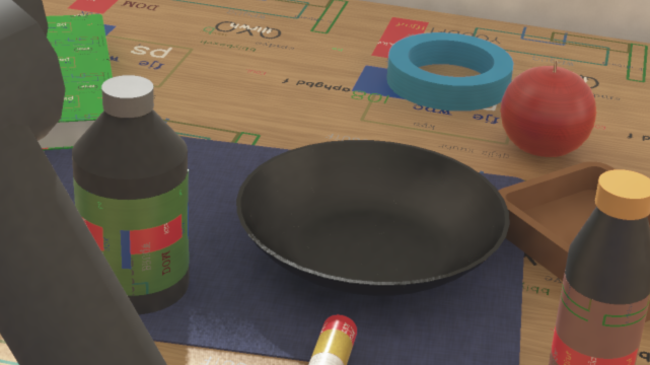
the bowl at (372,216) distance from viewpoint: 88.2 centimetres.
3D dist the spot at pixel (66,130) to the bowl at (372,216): 24.8 centimetres.
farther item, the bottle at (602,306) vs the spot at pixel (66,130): The spot at pixel (66,130).
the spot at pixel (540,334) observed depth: 78.0 centimetres.
